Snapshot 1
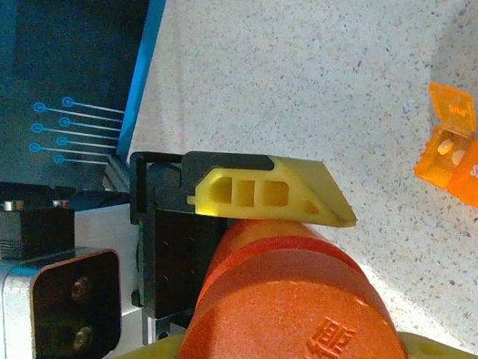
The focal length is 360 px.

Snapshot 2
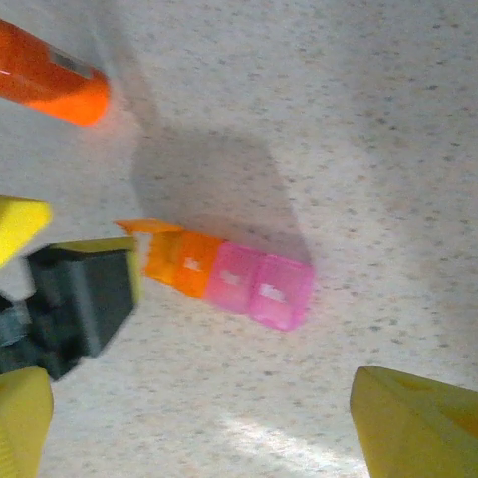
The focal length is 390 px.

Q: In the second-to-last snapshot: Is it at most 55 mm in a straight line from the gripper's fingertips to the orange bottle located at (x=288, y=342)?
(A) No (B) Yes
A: B
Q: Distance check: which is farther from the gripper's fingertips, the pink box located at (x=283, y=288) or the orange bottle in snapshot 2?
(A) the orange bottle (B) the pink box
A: A
